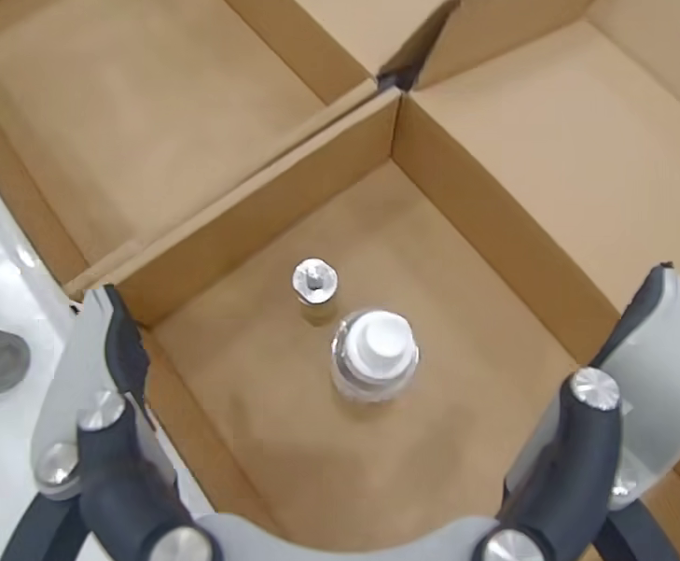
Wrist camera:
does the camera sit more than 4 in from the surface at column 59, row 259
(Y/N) Y
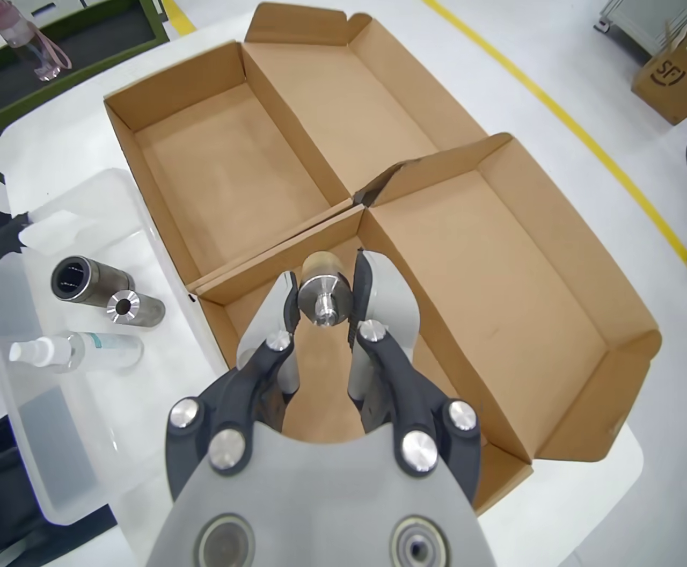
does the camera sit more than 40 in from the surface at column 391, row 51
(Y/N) N
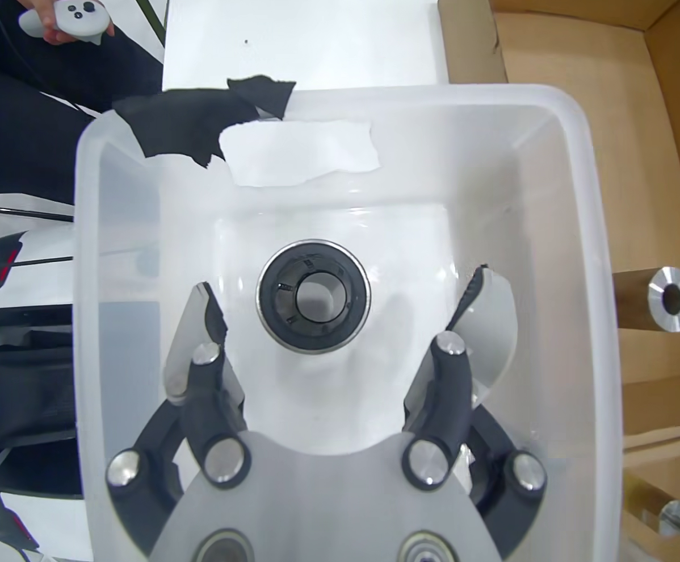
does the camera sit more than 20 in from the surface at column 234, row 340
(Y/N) N
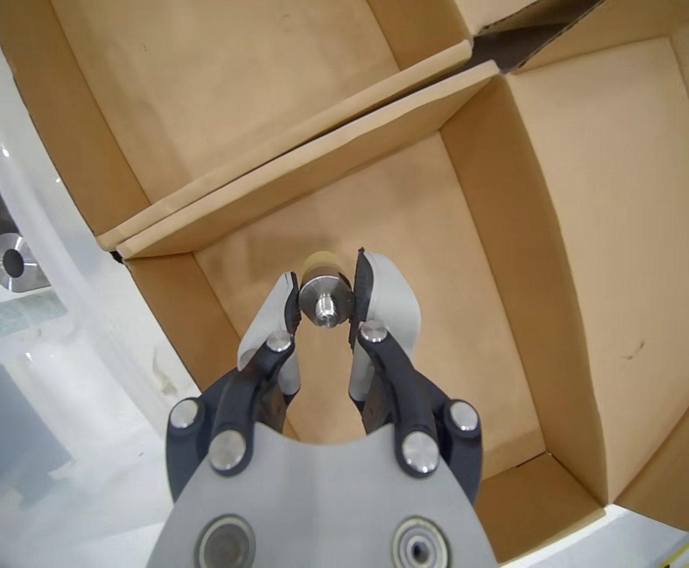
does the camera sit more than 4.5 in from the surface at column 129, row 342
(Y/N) Y
